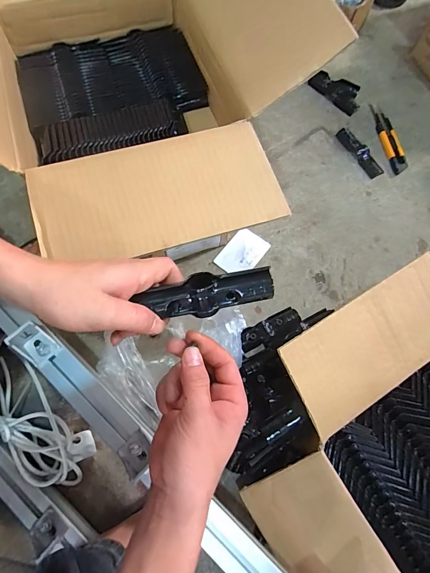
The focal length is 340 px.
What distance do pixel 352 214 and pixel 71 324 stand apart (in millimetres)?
605

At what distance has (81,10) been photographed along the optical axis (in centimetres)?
52.2

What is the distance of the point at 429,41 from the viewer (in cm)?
77.4

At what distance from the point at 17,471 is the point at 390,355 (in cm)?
53.3

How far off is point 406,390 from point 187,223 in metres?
0.404

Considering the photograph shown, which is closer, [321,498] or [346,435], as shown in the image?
[321,498]

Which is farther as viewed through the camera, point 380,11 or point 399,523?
point 380,11

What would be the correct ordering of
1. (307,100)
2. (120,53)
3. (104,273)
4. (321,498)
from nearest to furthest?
(104,273) < (321,498) < (120,53) < (307,100)

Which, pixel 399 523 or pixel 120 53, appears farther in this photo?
pixel 120 53

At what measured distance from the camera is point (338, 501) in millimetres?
403

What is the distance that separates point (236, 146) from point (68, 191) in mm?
193

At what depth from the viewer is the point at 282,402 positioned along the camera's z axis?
0.493 meters

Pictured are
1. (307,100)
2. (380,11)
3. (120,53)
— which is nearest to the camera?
(120,53)

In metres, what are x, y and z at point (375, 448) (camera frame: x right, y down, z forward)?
(0.224, 0.226, 0.477)

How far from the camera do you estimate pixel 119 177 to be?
37.5cm

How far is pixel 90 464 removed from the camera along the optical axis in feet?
1.716

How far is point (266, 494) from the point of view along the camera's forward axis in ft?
1.447

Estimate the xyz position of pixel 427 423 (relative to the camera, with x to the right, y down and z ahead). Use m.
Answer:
(0.304, 0.197, 0.488)

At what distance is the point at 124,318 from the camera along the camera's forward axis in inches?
10.61

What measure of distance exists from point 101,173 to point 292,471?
0.423 m

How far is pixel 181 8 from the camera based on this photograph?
0.544m

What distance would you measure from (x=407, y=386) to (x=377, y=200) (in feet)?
1.253

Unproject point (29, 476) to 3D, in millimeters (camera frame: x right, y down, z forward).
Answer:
(-260, 266, 478)
